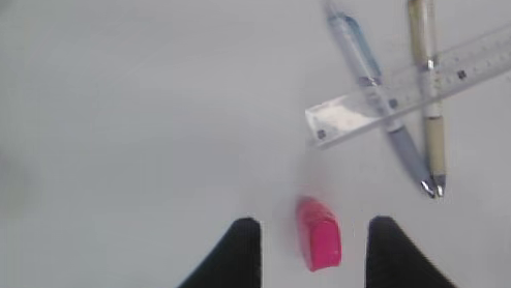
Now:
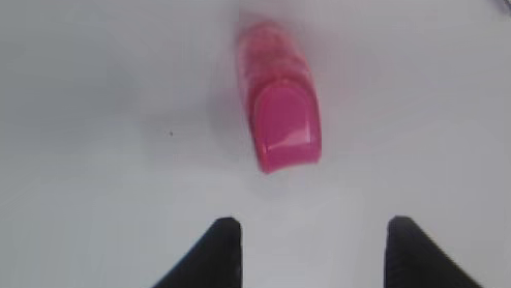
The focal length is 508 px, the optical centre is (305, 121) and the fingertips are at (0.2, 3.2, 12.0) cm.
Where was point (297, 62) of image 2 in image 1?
[329, 214]
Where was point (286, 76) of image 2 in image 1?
[326, 219]
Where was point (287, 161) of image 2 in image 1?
[325, 263]
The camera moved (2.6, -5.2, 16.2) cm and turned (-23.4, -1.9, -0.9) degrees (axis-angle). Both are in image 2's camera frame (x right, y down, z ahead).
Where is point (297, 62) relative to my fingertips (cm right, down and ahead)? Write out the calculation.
Match in image 1: (329, 214)
Lens distortion: small
Without the rotation = (329, 214) rotated by (23.4, 1.9, 0.9) degrees = (347, 4)
Parallax in y = 4 - 62 = -58 px
Pixels from centre = 4 - 121 = -117 px
Depth = (focal length * move down - pixels from centre * move ahead) / parallax = (508 * (-5.2) - (-117) * 16.2) / (-58) = (-2641.6 - (-1895.4)) / (-58) = -746.2 / (-58) = 12.9 cm
Right of the camera = (x - centre x) * depth / focal length = (297 - 305) * 12.9 / 508 = -0.2 cm
Down from the camera = (y - centre y) * depth / focal length = (62 - 121) * 12.9 / 508 = -1.5 cm
From the fingertips = (right, down, depth) - fingertips = (-0.2, -1.5, 12.9) - (0.2, 3.2, 12.0) = (-0.4, -4.7, 0.9) cm
Between the fingers? no
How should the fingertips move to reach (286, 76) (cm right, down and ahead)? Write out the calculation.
Match in image 1: (326, 219)
Lens distortion: small
Without the rotation = (326, 219) rotated by (23.4, 1.9, 0.9) degrees = (343, 9)
Parallax in y = 9 - 76 = -67 px
Pixels from centre = 9 - 121 = -112 px
Depth = (focal length * move down - pixels from centre * move ahead) / parallax = (508 * (-5.2) - (-112) * 16.2) / (-67) = (-2641.6 - (-1814.4)) / (-67) = -827.2 / (-67) = 12.3 cm
Right of the camera = (x - centre x) * depth / focal length = (286 - 305) * 12.3 / 508 = -0.5 cm
Down from the camera = (y - centre y) * depth / focal length = (76 - 121) * 12.3 / 508 = -1.1 cm
From the fingertips = (right, down, depth) - fingertips = (-0.5, -1.1, 12.3) - (0.2, 3.2, 12.0) = (-0.7, -4.3, 0.3) cm
Between the fingers? no
